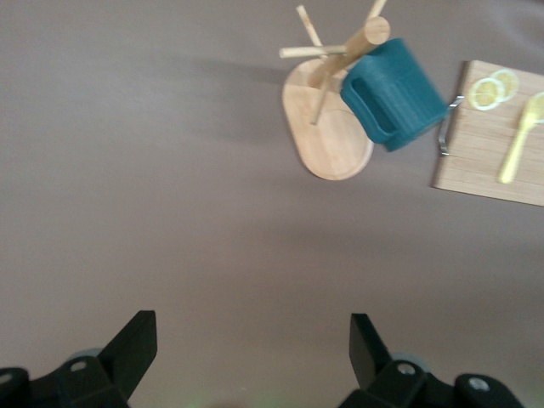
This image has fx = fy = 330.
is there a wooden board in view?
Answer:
Yes, there's a wooden board on the right side.
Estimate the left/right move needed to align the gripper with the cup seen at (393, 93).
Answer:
Approximately 13.1 cm to the right.
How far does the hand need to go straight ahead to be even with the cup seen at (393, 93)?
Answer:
18.6 cm forward.
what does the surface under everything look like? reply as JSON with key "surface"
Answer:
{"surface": "smooth plain grayish-brown"}
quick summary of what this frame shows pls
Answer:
A robot gripper's two black fingers point toward a wooden peg stand with a teal mug on it, next to a wooden board with lemon slices and a yellow utensil.
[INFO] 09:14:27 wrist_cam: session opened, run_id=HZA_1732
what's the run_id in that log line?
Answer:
HZA_1732
